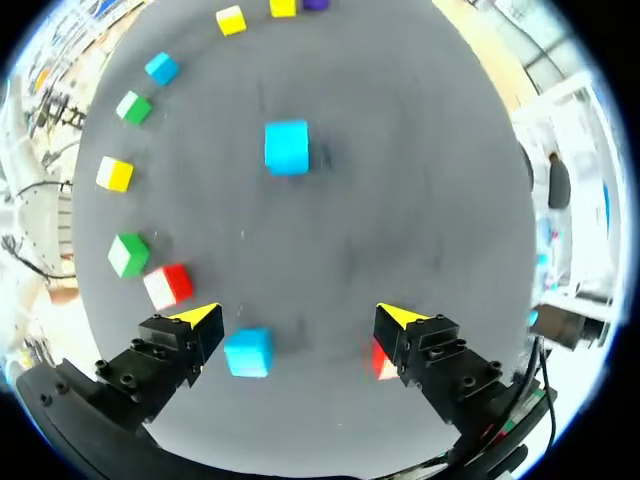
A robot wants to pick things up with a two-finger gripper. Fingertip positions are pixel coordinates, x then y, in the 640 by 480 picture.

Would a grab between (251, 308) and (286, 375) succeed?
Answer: Yes

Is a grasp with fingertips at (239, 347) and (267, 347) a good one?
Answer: No

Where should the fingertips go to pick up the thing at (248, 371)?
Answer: [[227, 363], [283, 326]]

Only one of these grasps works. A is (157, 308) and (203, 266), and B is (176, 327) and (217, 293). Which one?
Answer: A

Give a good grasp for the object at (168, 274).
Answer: [[170, 255], [183, 312]]

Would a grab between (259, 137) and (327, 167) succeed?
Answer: Yes

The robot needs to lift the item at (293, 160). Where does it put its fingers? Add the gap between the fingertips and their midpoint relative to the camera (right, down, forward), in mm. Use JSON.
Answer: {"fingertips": [[258, 155], [322, 153]], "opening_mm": 50, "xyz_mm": [-12, -61, 156]}

